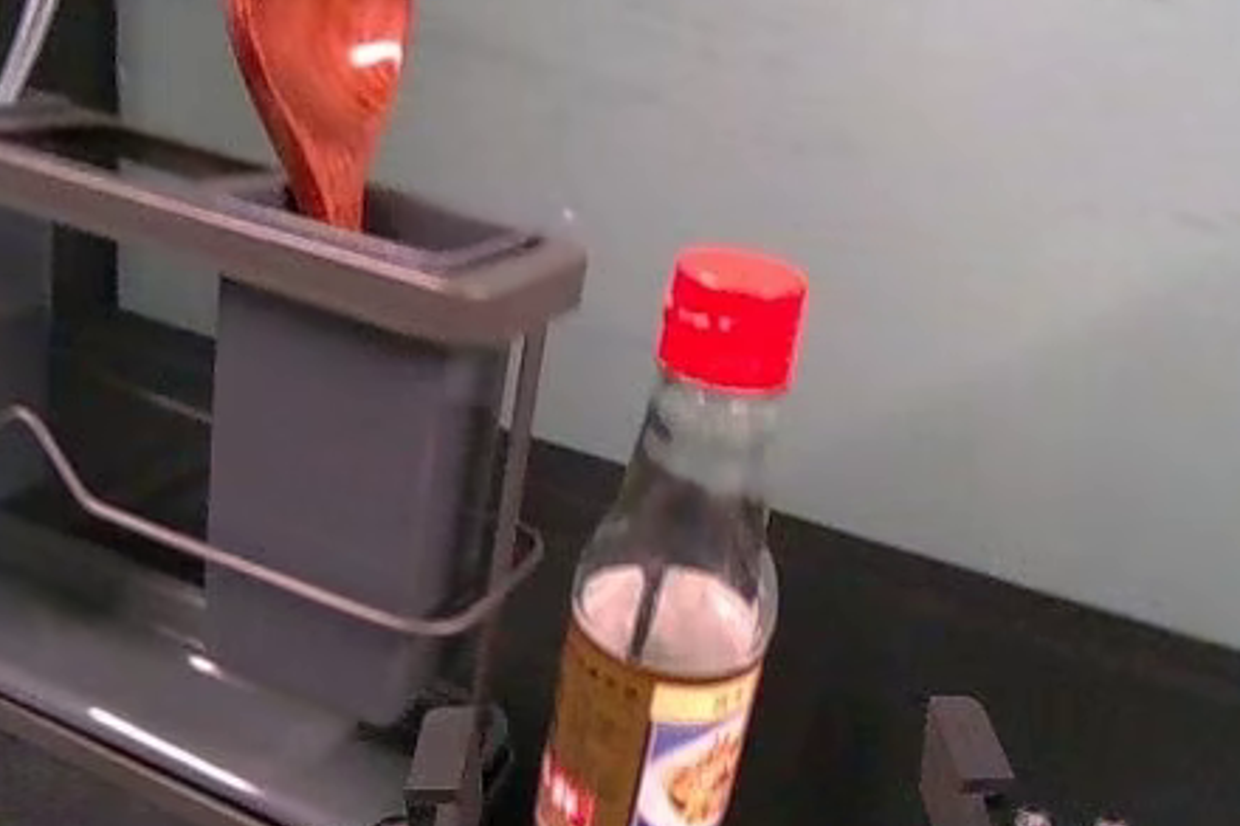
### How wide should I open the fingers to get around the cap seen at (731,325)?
2.8 cm

